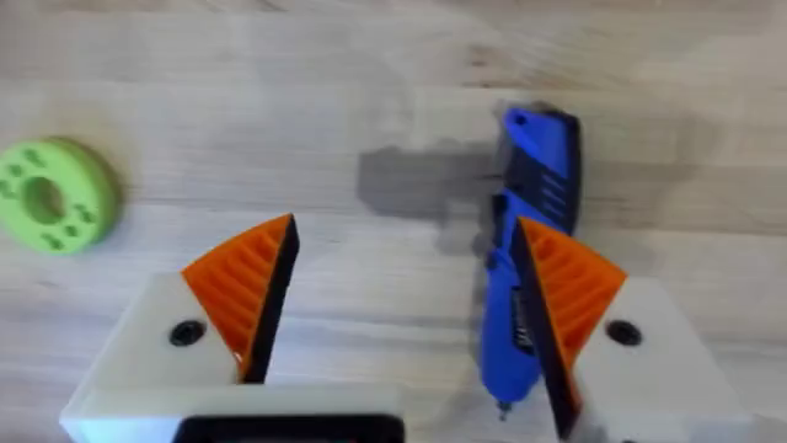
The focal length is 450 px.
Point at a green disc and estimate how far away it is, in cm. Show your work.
Position in the image: (58, 197)
Edge pixels: (59, 139), (59, 254)
Size in the image = 254 - 139 = 115 px
Actual size: about 8.7 cm
Depth = focal length * actual size / size in the image = 450 * 8.7 / 115 = 34.0 cm
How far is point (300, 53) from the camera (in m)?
0.302
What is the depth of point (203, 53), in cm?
31.1
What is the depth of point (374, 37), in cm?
29.4
